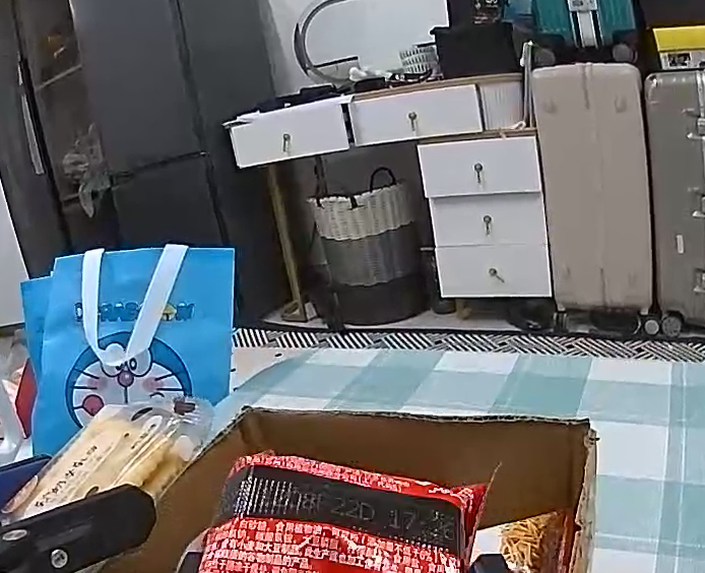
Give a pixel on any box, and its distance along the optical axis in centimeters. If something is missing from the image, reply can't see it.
539,449, 30.9 centimeters

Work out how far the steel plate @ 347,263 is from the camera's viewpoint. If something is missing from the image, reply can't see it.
can't see it

